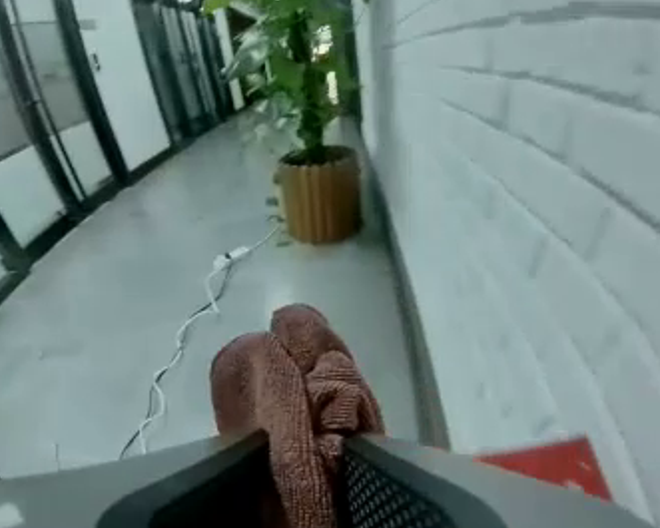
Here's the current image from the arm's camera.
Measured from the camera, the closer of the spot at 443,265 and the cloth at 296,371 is the cloth at 296,371.
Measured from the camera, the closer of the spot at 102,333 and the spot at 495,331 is the spot at 495,331.
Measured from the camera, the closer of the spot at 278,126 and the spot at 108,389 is the spot at 108,389.
